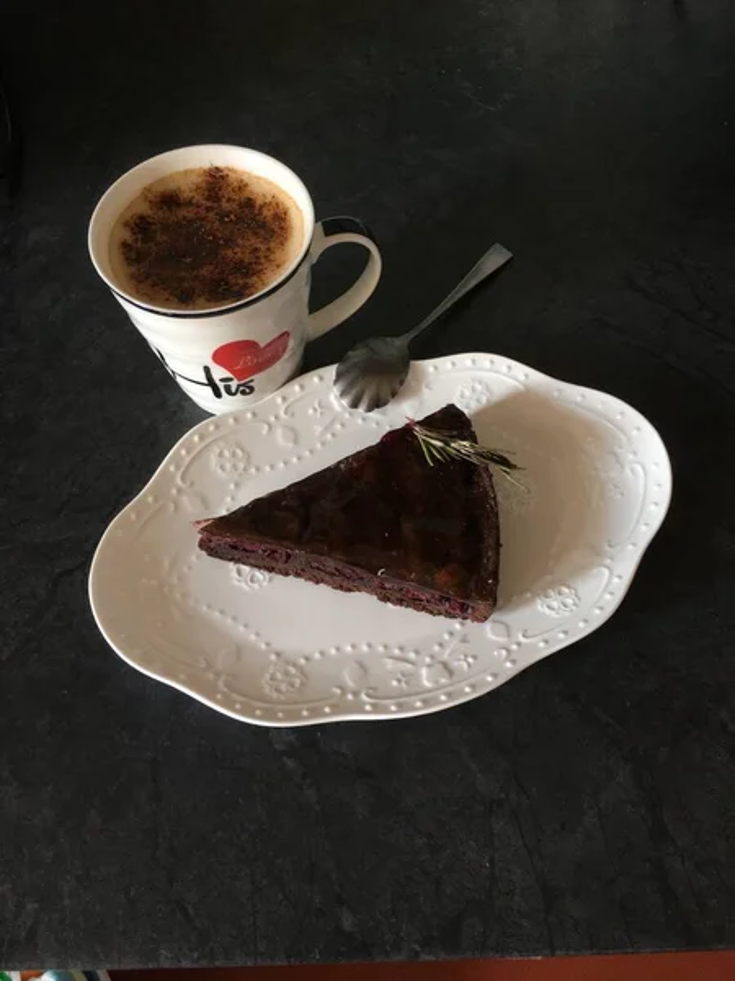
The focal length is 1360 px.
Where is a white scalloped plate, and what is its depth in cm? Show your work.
Location: (365, 635)
Edge pixels: (100, 620), (668, 478)
Apparent size = √((668 - 100)² + (620 - 478)²) = 585 px
Physical size ≈ 23.1 cm
Distance = focal length · physical size / apparent size = 1360 · 23.1 / 585 = 53.7 cm
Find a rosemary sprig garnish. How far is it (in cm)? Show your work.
Location: (461, 452)
Edge pixels: (409, 424), (526, 488)
Apparent size = √((526 - 409)² + (488 - 424)²) = 133 px
Physical size ≈ 5.3 cm
Distance = focal length · physical size / apparent size = 1360 · 5.3 / 133 = 54.2 cm
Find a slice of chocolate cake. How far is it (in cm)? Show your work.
Location: (381, 527)
Edge pixels: (198, 527), (495, 527)
Apparent size = 495 - 198 = 297 px
Physical size ≈ 11.7 cm
Distance = focal length · physical size / apparent size = 1360 · 11.7 / 297 = 53.6 cm
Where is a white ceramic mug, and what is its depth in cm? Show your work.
Location: (244, 326)
Edge pixels: (139, 165), (296, 368)
Apparent size = √((296 - 139)² + (368 - 165)²) = 257 px
Physical size ≈ 10.1 cm
Distance = focal length · physical size / apparent size = 1360 · 10.1 / 257 = 53.4 cm
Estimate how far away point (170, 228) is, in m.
0.545
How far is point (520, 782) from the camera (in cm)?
50.3
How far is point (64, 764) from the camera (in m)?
0.518
